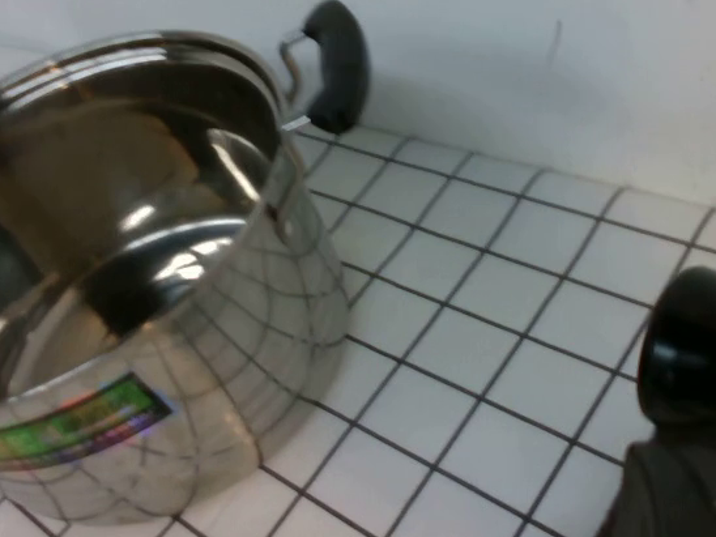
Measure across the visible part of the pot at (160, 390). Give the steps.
Physical size ≈ 23.5 cm
Opposite edges: (179, 32), (179, 511)
Size in pixels = 511 − 32 = 479 px
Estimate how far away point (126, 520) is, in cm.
37.4
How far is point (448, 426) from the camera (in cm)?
37.4
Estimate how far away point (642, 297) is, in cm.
39.4
